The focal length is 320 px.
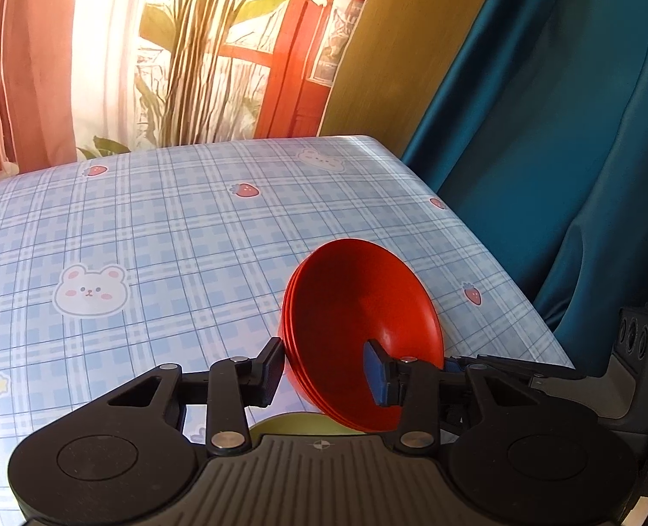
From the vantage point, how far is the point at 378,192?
42.7 centimetres

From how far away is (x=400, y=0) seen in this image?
435 mm

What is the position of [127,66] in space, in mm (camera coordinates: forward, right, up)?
(313, -264, 266)

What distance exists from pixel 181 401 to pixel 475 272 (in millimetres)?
378

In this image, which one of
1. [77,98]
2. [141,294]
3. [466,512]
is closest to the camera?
[466,512]

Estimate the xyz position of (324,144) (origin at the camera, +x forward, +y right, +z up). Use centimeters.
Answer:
(48.7, 0.1, 18.9)

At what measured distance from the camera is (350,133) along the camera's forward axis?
0.65 meters

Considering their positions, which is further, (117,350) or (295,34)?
(295,34)

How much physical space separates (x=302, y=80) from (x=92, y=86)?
0.32 meters

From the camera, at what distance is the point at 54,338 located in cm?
17.1

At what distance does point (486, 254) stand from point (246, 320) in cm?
34.0

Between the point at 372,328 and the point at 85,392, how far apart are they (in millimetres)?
210

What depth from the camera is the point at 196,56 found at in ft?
1.15

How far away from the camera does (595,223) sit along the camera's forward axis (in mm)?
263

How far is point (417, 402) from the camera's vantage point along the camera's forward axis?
0.246 feet

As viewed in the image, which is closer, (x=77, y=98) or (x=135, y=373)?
(x=135, y=373)

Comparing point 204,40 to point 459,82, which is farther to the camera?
point 459,82

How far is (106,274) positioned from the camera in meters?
0.22

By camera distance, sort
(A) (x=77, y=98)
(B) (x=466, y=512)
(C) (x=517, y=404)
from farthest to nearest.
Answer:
(A) (x=77, y=98), (C) (x=517, y=404), (B) (x=466, y=512)

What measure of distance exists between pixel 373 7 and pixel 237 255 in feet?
1.45

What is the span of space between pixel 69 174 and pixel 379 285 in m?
0.36

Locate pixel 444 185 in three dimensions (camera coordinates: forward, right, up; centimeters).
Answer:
(55.3, 22.1, 14.4)

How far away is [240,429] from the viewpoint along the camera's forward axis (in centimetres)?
6.3
